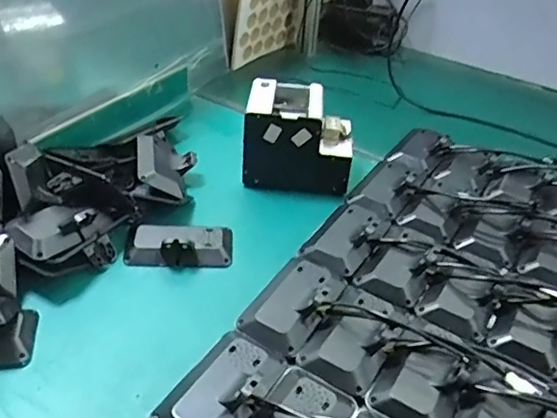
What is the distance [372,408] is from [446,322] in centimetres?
17.6

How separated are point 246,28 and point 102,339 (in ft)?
2.839

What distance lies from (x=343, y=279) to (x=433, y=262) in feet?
0.417

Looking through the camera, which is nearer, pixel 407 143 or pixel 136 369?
pixel 136 369

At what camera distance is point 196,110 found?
126.0cm

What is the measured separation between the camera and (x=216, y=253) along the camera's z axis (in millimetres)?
820

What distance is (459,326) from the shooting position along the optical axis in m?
0.742

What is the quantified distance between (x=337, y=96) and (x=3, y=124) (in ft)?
2.826

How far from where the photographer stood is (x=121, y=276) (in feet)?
2.598

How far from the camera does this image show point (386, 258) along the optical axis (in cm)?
81.6

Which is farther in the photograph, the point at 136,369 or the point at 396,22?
the point at 396,22

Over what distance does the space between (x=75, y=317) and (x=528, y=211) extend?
67.9cm

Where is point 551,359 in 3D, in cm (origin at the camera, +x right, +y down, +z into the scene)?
(33.6, 18.5, 70.1)

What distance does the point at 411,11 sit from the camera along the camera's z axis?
59.54 inches

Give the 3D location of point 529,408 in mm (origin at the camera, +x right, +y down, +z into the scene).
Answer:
(273, 218, 620)

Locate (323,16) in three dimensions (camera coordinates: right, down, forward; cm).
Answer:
(12.4, -52.7, 155.0)

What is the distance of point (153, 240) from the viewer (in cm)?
82.7

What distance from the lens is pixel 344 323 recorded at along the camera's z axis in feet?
2.333

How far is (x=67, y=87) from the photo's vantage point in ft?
4.005

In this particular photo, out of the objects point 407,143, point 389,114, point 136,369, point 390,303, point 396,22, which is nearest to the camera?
point 136,369

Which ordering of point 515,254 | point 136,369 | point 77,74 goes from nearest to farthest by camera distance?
point 136,369 → point 515,254 → point 77,74

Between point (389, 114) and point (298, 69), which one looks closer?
point (389, 114)

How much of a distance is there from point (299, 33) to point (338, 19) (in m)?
0.135
